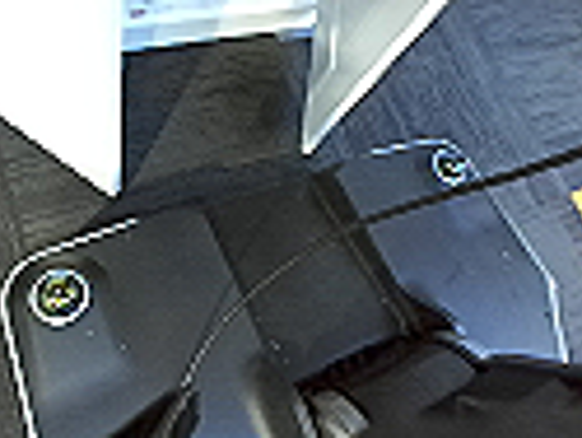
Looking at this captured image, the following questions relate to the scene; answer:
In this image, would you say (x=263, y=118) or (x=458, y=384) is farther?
(x=263, y=118)

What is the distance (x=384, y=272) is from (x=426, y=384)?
0.584ft

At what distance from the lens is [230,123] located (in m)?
0.862

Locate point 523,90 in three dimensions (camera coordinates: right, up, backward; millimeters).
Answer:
(644, 357, -1251)

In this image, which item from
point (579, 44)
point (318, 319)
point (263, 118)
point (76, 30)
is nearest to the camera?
point (76, 30)

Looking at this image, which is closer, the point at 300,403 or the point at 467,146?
the point at 300,403

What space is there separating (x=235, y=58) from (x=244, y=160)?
25.1 centimetres

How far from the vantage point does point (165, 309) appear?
16.75 inches

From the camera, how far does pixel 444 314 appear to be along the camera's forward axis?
0.491m

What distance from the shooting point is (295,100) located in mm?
950

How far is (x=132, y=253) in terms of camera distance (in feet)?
1.443

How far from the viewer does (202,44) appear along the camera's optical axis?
903 millimetres

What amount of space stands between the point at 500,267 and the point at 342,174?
0.826 ft

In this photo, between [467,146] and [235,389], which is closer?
[235,389]

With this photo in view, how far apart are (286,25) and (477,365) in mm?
847

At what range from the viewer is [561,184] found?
118.1 cm

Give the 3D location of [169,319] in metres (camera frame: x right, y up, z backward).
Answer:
(-0.126, -0.104, -0.422)

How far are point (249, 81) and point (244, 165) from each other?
206 mm

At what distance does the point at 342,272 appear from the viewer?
0.554m

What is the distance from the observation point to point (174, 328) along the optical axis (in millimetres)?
421

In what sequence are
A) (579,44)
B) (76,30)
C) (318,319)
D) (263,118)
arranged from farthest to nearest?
(579,44), (263,118), (318,319), (76,30)

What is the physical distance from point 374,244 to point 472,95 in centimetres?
80.0

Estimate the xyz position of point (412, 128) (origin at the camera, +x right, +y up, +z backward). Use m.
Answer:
(0.289, 0.219, -1.056)
